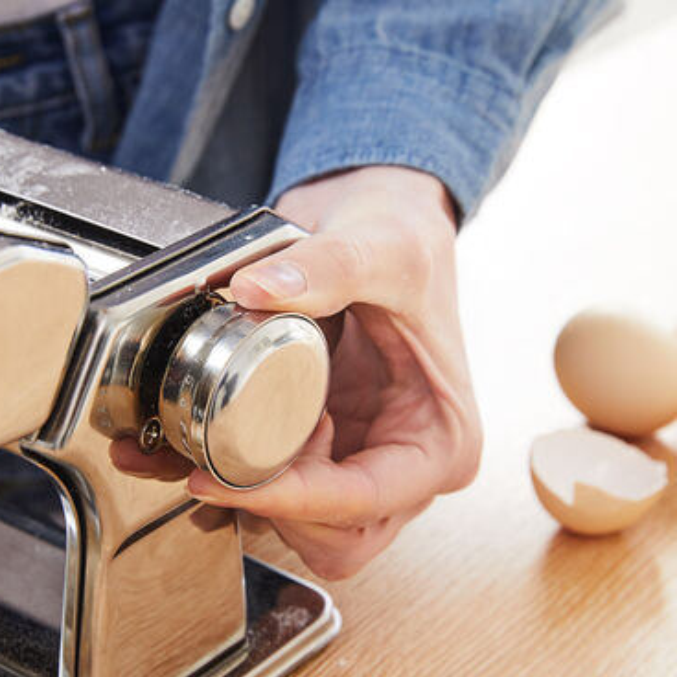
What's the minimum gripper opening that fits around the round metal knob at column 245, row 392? About 44 millimeters
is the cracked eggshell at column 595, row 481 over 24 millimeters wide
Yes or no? Yes
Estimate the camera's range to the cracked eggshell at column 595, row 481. About 628 millimeters
